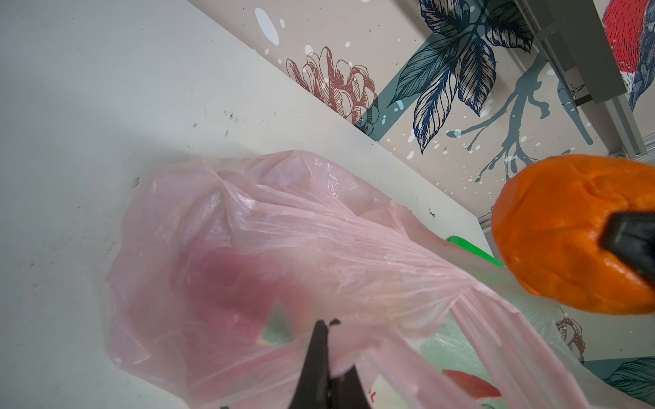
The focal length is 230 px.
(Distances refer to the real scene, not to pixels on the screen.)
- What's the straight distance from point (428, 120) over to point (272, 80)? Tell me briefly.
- The 3D distance between point (428, 120) and point (272, 80) comes to 41.3cm.
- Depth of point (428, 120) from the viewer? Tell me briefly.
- The depth of point (428, 120) is 61.7cm.
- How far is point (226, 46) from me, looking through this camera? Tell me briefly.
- The camera is separated from point (226, 46) by 43.2cm.
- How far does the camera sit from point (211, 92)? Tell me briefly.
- The distance between the lens and point (211, 92) is 35.1cm.
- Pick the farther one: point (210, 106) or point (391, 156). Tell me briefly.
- For point (210, 106) versus point (391, 156), the deeper object is point (391, 156).
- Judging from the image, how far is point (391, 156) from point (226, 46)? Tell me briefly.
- The distance from point (391, 156) to point (226, 46) is 46.2cm.
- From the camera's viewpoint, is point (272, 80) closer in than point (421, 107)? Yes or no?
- yes
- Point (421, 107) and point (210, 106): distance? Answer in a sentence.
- The segment joining point (421, 107) and point (210, 106) has a length of 49.3cm.
